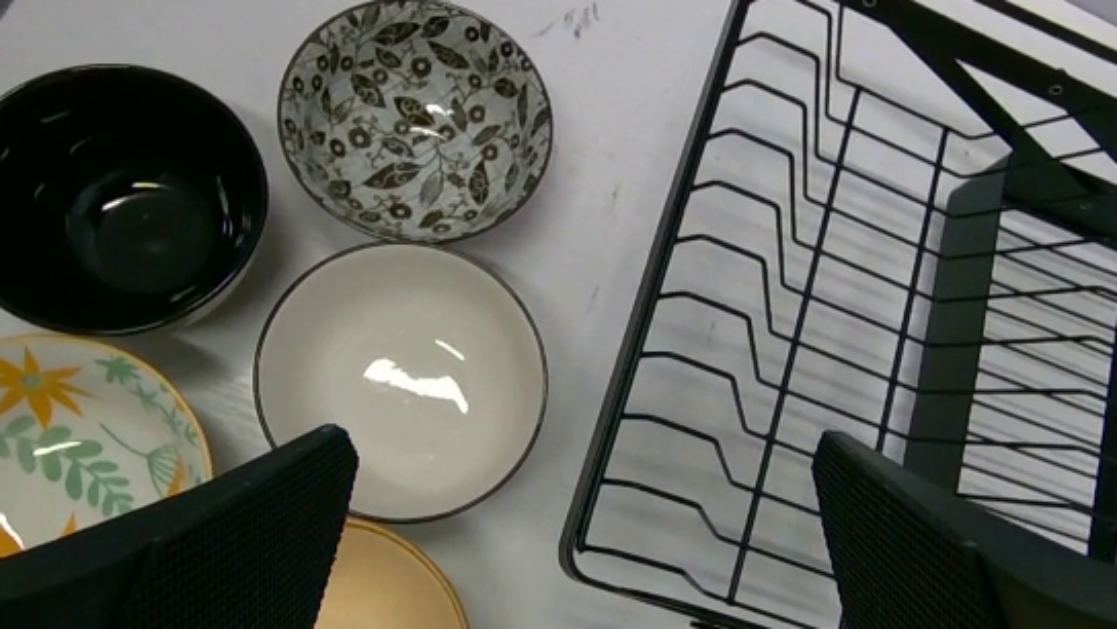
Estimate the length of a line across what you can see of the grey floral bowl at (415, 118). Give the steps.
True size ≈ 11.8 cm
Edge pixels: (278, 121), (551, 121)
Size in pixels = 551 - 278 = 273 px
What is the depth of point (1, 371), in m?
0.303
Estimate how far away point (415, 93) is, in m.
0.398
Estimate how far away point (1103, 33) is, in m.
0.541
